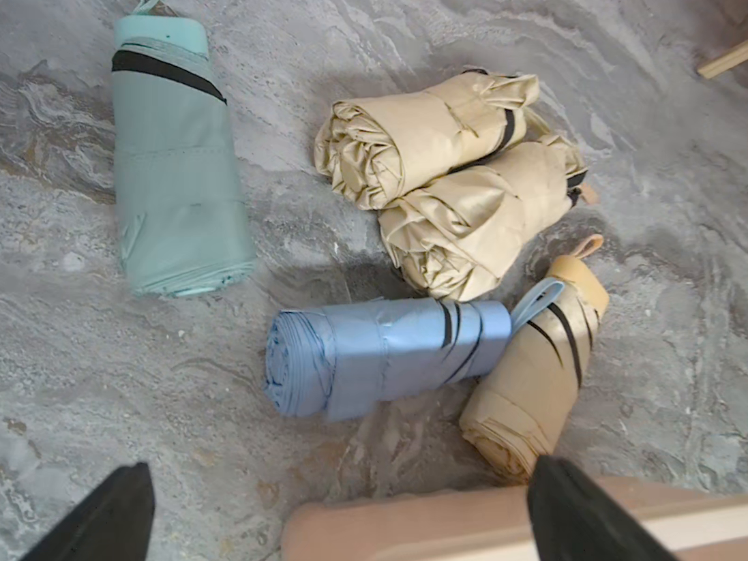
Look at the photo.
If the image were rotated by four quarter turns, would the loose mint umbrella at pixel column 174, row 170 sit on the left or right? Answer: left
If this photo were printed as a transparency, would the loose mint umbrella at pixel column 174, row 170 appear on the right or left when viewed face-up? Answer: left
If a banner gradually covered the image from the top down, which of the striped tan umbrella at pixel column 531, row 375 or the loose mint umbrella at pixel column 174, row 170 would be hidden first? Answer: the loose mint umbrella
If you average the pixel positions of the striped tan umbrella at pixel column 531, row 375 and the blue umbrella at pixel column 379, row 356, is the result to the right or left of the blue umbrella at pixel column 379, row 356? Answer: right
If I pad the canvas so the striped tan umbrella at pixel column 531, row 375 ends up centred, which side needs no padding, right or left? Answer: left
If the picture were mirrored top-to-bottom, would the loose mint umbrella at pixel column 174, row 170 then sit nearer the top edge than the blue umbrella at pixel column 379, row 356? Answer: no
